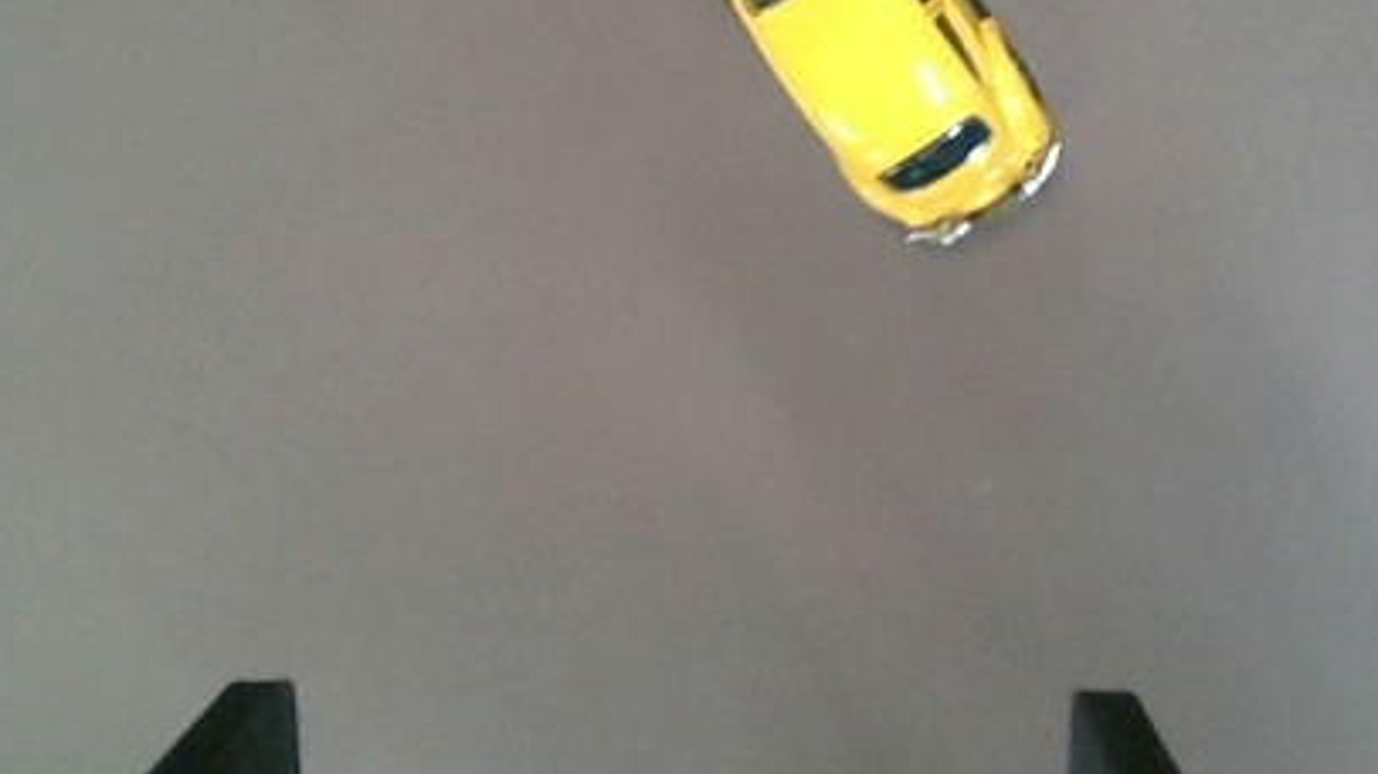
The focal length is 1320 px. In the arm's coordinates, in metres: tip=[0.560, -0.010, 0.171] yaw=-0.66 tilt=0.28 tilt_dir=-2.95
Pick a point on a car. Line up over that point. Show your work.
Car: pixel (857, 5)
Going straight down, the gripper lands at: (860, 258)
Offset right in the picture ≈ 0.003 m
Offset up in the picture ≈ 0.067 m
Picture right, in the arm's axes = (cos(yaw), sin(yaw)) = (cos(-0.66), sin(-0.66)) = (0.790, -0.613)
Picture up, in the arm's axes = (-sin(yaw), cos(yaw)) = (0.613, 0.790)
Move = offset right × picture right + offset up × picture up = 0.003 × (0.790, -0.613) + 0.067 × (0.613, 0.790) = (0.043, 0.051) m
Goal = tip + move = (0.560, -0.010) + (0.043, 0.051) = (0.603, 0.041) m
Length of the move = √(0.043² + 0.051²) = 0.067 m
Lined up already (within 0.02 m)? 0.067 ≥ 0.02, so no
